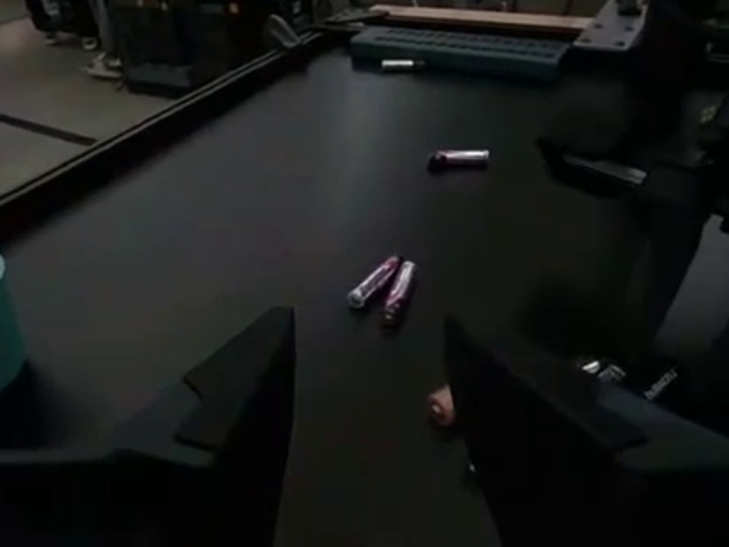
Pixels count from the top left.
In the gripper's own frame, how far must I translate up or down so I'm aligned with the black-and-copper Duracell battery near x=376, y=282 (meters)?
down: 0.076 m

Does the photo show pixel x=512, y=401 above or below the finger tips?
below

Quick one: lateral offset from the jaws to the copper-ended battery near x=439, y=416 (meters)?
right: 0.042 m

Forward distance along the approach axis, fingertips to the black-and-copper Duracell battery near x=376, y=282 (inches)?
7.4 in

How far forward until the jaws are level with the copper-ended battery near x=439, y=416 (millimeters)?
103 mm

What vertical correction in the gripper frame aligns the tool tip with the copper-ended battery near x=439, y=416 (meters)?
down: 0.099 m

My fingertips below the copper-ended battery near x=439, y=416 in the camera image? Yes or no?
no

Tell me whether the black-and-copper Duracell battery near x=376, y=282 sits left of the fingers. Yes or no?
no

